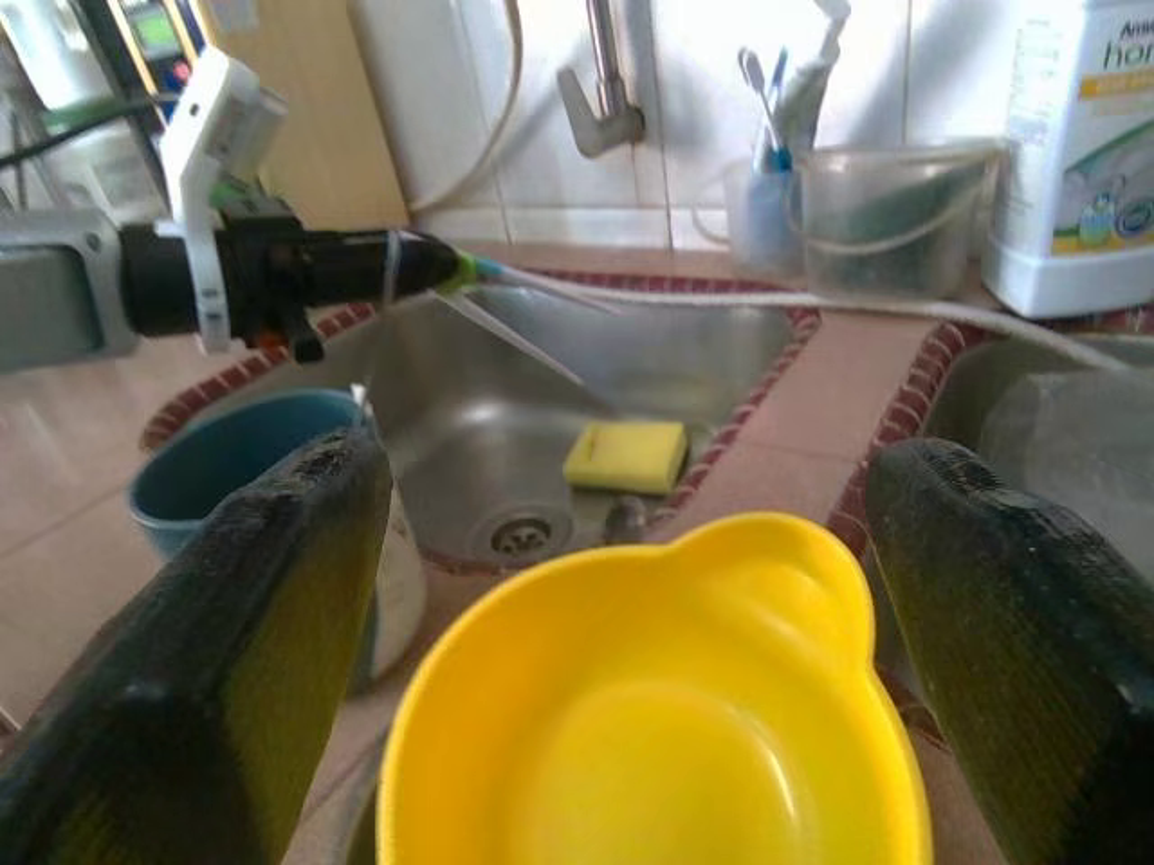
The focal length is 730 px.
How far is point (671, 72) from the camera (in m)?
0.576
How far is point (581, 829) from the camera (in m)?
0.171
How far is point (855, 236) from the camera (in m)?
0.443
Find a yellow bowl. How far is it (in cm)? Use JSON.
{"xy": [675, 703], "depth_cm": 19.1}
